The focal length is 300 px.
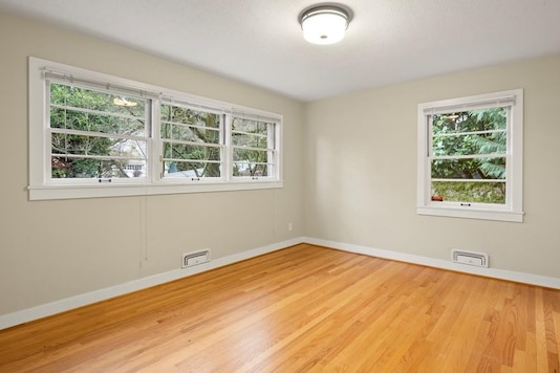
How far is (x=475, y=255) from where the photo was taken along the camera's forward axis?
3.62m

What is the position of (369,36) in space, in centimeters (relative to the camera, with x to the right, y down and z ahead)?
(85, -142, 277)

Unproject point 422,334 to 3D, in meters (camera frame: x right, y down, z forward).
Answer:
(1.10, 1.14, 2.31)

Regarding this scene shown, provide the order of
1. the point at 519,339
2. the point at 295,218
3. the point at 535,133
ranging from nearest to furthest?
the point at 519,339 < the point at 535,133 < the point at 295,218

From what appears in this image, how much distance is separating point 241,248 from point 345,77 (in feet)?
9.16

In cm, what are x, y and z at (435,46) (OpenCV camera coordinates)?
(158, -142, 295)

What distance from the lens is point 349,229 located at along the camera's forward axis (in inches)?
191

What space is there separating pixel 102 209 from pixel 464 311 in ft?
11.6

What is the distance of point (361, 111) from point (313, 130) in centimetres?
97

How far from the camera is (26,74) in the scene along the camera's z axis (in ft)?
8.56

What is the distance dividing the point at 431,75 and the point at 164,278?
13.7ft

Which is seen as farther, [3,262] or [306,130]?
[306,130]

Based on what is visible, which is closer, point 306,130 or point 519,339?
point 519,339

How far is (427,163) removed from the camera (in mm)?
4063

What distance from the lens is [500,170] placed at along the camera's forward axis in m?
3.52

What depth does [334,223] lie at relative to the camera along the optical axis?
5.06 meters

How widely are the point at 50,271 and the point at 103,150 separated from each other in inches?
46.6

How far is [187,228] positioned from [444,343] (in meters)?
2.87

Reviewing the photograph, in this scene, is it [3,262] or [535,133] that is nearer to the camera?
[3,262]

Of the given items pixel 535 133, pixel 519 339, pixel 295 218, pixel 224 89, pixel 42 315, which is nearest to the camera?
pixel 519 339

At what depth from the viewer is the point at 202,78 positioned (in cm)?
385

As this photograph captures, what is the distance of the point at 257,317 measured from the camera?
8.69ft

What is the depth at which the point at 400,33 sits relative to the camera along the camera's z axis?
2685mm
